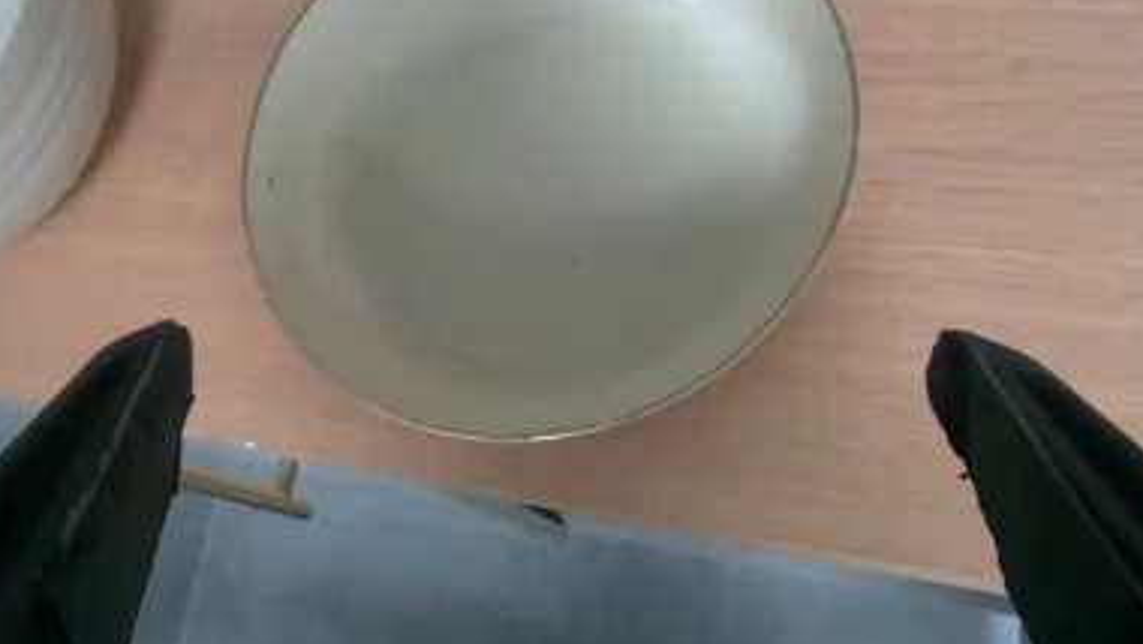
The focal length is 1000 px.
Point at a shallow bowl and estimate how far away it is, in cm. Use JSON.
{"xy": [551, 142], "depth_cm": 25.5}
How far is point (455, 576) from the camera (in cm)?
102.2
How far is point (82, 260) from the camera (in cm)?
27.7
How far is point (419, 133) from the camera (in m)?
0.27
